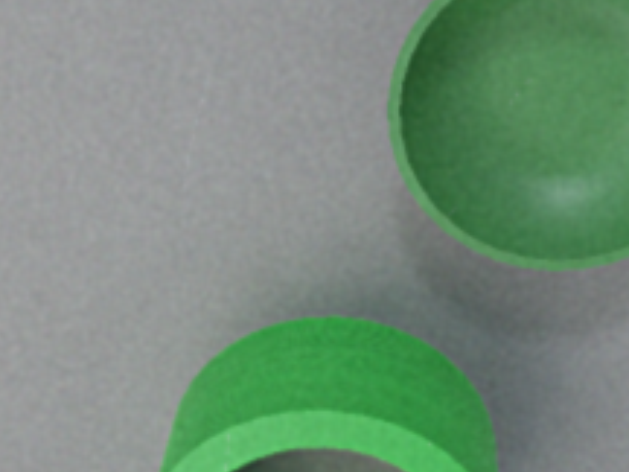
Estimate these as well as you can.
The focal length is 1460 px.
**Work out how far the bowl @ (566, 106) is from the camera's viewpoint. (Unit: millimeters) No need to be exact. Leave out the unit.**
381

**Can you tell how far the spot at pixel (429, 88) is from the camera (millimeters)? No need to be exact. Leave out the unit.**
373

**Kindly provide the distance between the spot at pixel (429, 88) and the bowl @ (566, 106). (Unit: millimeters) No need to be exact. Leave out the unit.**
38

**Calculate the distance from the spot at pixel (627, 377) to the spot at pixel (260, 182). (Unit: millimeters) No need to be exact. Leave out the unit.**
121

